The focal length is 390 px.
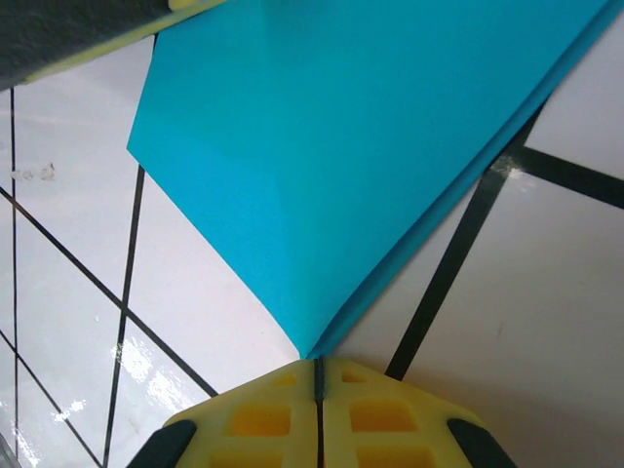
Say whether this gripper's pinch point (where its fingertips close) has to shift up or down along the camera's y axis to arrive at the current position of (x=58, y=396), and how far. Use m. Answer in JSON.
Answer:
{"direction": "down", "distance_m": 0.051}

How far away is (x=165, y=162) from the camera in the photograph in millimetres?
118

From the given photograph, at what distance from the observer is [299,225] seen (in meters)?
0.092

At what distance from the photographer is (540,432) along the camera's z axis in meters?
0.071

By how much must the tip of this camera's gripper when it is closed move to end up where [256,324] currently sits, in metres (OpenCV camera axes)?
(-0.018, -0.010, 0.016)

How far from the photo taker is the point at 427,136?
72mm

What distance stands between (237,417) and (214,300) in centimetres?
5.2

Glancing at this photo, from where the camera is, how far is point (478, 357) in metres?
0.075

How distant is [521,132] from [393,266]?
0.113ft

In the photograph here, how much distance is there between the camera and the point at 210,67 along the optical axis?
0.100m

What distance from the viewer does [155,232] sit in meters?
0.129

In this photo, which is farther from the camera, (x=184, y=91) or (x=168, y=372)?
(x=168, y=372)

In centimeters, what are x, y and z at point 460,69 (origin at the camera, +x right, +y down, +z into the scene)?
(2.6, -3.0, 6.7)

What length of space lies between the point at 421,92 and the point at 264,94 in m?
0.038

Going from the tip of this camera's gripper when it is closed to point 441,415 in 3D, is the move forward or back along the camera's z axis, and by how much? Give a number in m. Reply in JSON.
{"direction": "back", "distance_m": 0.029}

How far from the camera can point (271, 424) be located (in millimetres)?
72

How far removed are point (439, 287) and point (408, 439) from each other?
0.030m

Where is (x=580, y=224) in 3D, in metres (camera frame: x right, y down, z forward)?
(0.044, -0.002, 0.062)

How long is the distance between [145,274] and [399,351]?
9.4 cm

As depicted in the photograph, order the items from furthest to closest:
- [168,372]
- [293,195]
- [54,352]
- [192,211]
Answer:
[54,352] > [168,372] > [192,211] > [293,195]

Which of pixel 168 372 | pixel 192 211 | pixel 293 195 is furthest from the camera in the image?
pixel 168 372

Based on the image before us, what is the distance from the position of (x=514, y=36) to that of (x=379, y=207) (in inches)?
1.46

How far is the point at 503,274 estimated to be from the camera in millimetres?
70

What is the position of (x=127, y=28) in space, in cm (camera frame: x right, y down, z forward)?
(-2.7, -3.0, 5.5)

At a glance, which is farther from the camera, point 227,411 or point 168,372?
point 168,372

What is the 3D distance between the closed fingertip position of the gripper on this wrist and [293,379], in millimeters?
16

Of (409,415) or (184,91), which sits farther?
(184,91)
